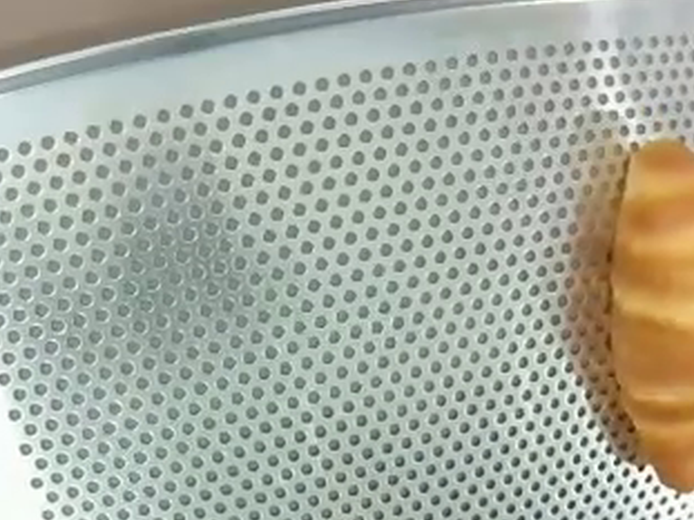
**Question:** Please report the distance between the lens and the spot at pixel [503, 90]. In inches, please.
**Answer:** The spot at pixel [503, 90] has a depth from the camera of 11.7in.

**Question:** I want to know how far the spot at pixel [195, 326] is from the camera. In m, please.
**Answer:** The camera sees the spot at pixel [195, 326] at a depth of 0.285m.

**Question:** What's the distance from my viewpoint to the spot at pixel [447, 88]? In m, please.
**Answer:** The camera is separated from the spot at pixel [447, 88] by 0.294m.

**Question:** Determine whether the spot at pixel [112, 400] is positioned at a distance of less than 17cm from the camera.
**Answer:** no

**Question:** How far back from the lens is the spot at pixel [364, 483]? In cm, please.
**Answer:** In this image, the depth of the spot at pixel [364, 483] is roughly 30.8cm.

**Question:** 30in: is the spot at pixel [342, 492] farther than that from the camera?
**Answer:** no

